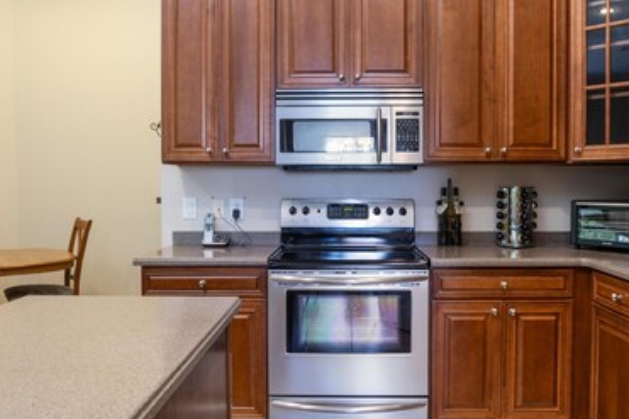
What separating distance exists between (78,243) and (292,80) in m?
2.20

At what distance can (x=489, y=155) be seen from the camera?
2.78 m

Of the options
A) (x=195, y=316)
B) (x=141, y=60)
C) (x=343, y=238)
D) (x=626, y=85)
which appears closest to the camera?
(x=195, y=316)

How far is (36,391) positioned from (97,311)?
572 mm

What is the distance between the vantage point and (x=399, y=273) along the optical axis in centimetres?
254

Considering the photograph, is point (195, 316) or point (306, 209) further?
point (306, 209)

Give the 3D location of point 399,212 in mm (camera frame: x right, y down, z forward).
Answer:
(506, 18, 3011)

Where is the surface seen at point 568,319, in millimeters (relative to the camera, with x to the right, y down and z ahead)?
(1273, 549, 2503)

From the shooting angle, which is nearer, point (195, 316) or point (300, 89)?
point (195, 316)

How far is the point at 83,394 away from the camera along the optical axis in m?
0.91

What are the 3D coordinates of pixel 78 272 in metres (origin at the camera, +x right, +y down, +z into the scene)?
(-1.70, 0.45, 4.00)

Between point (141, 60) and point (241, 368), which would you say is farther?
point (141, 60)

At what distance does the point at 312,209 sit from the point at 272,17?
3.58 ft

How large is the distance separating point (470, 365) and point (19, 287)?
3.43m

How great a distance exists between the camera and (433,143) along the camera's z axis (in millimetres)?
2804

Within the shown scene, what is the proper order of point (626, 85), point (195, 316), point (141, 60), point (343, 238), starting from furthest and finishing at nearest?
point (141, 60), point (343, 238), point (626, 85), point (195, 316)

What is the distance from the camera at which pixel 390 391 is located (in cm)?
258

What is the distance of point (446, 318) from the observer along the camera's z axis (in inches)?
101

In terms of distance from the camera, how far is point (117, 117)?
4971mm

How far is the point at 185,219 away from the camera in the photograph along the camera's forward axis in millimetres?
3246

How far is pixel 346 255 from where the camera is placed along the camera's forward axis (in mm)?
2771

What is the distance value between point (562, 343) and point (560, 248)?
23.5 inches

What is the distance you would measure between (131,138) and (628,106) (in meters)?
4.11
